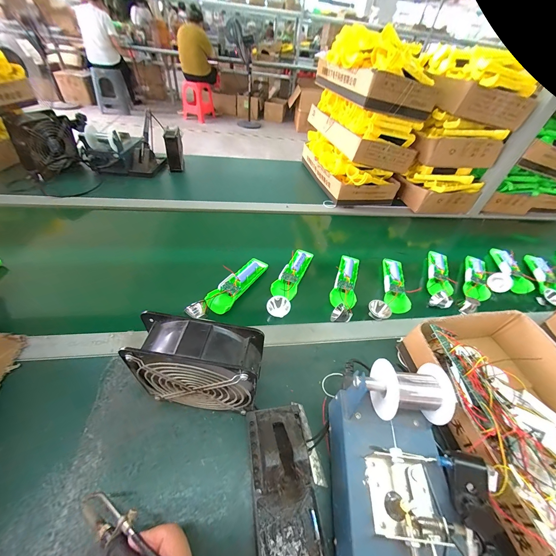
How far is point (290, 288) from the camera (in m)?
0.520
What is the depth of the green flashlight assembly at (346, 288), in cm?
54.1
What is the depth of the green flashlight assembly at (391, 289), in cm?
54.8
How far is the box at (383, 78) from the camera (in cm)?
72.7
